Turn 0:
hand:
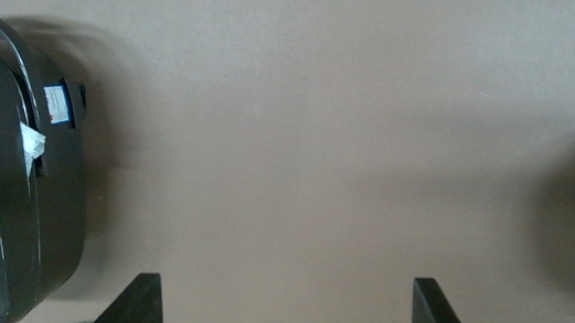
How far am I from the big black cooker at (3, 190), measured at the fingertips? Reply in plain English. The Euclidean distance from the gripper fingertips to the big black cooker at (3, 190) is 43.1cm.
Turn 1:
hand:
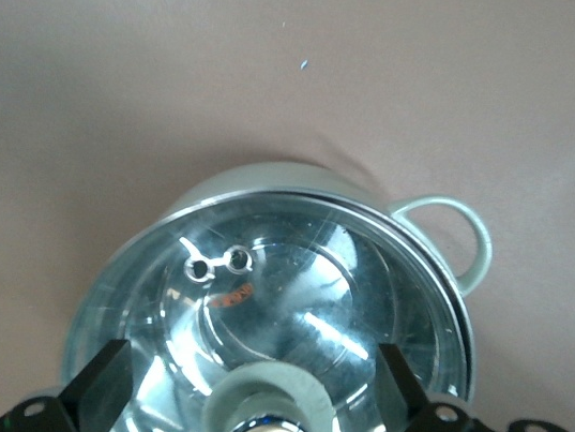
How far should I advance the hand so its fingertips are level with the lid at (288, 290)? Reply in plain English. To be level with the lid at (288, 290), the gripper must still advance 15.9cm.
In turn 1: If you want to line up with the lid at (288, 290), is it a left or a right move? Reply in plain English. With the gripper as reference, the lid at (288, 290) sits to the right.
